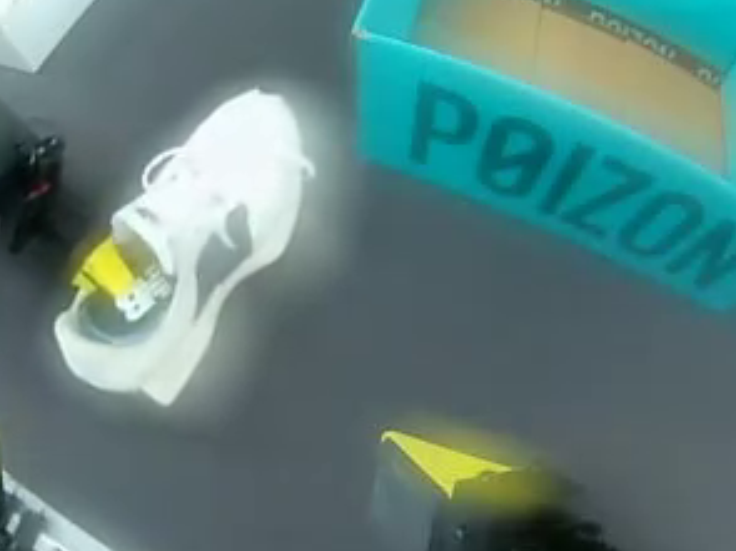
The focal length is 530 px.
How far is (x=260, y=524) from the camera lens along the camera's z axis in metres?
0.374

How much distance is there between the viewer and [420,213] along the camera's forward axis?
46.0cm

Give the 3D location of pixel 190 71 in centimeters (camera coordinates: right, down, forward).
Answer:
(-17.9, -21.9, 50.7)

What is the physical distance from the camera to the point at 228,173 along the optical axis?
384 mm

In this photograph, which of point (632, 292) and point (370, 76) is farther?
point (632, 292)

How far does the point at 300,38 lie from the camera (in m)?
0.522

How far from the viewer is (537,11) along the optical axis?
21.02 inches

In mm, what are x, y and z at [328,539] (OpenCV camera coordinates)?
(-18, 203, 373)

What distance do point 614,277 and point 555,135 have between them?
0.169 meters

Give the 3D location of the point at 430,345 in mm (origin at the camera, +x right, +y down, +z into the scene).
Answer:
(52, 55, 424)

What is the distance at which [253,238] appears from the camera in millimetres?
401

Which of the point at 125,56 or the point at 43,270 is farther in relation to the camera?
the point at 125,56

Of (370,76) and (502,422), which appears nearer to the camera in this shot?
(370,76)

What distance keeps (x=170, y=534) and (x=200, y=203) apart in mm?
264

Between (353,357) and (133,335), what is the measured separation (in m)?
0.172

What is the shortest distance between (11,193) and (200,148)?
156 millimetres

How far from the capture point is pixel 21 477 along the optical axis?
36.8 centimetres

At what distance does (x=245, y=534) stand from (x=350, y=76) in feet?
1.413

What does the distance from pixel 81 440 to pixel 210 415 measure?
0.118 meters

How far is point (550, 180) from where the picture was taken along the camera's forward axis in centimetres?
39.3

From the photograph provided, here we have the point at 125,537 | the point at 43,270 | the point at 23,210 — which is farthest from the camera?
the point at 43,270

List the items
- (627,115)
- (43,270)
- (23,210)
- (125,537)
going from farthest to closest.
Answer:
(627,115) → (43,270) → (125,537) → (23,210)

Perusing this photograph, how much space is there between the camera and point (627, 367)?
0.423 m
